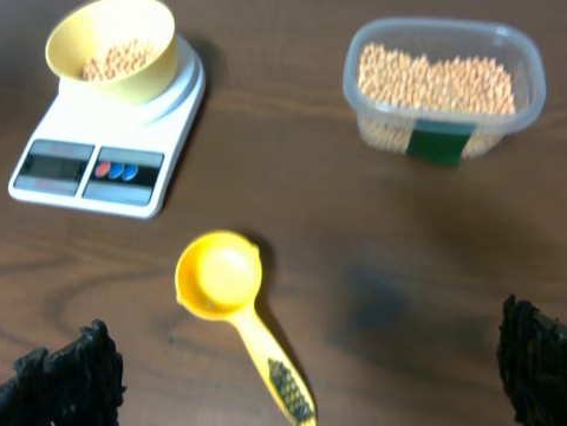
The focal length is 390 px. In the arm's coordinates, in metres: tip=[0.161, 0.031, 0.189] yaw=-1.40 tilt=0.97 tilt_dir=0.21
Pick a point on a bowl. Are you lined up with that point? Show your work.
Bowl: at (106, 23)
Spot straight below the gripper: (310, 408)
Gap right in the image ≈ -0.201 m
Gap up in the image ≈ 0.339 m
Image right, in the arm's axes = (cos(yaw), sin(yaw)) = (cos(-1.40), sin(-1.40)) = (0.170, -0.985)
Image up, in the arm's axes = (-sin(yaw), cos(yaw)) = (0.985, 0.170)
Move = gap right × image right + gap up × image up = -0.201 × (0.170, -0.985) + 0.339 × (0.985, 0.170) = (0.300, 0.256) m
New position = tip + move = (0.161, 0.031) + (0.300, 0.256) = (0.461, 0.287) m
Distance to move = √(0.300² + 0.256²) = 0.394 m
Lined up (within 0.02 m)? 0.394 ≥ 0.02, so no
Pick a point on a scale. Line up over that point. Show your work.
Scale: at (96, 165)
Spot straight below the gripper: (310, 408)
Gap right in the image ≈ -0.200 m
Gap up in the image ≈ 0.201 m
Image right, in the arm's axes = (cos(yaw), sin(yaw)) = (cos(-1.40), sin(-1.40)) = (0.170, -0.985)
Image up, in the arm's axes = (-sin(yaw), cos(yaw)) = (0.985, 0.170)
Move = gap right × image right + gap up × image up = -0.200 × (0.170, -0.985) + 0.201 × (0.985, 0.170) = (0.164, 0.231) m
New position = tip + move = (0.161, 0.031) + (0.164, 0.231) = (0.325, 0.262) m
Distance to move = √(0.164² + 0.231²) = 0.283 m
Lined up before moving (within 0.02 m)? 0.283 ≥ 0.02, so no
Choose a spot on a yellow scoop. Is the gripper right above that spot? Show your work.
Yellow scoop: at (217, 278)
Spot straight below the gripper: (310, 408)
Gap right in the image ≈ -0.072 m
Gap up in the image ≈ 0.090 m
Image right, in the arm's axes = (cos(yaw), sin(yaw)) = (cos(-1.40), sin(-1.40)) = (0.170, -0.985)
Image up, in the arm's axes = (-sin(yaw), cos(yaw)) = (0.985, 0.170)
Move = gap right × image right + gap up × image up = -0.072 × (0.170, -0.985) + 0.090 × (0.985, 0.170) = (0.076, 0.086) m
New position = tip + move = (0.161, 0.031) + (0.076, 0.086) = (0.237, 0.117) m
Distance to move = √(0.076² + 0.086²) = 0.115 m
Lined up (within 0.02 m)? 0.115 ≥ 0.02, so no
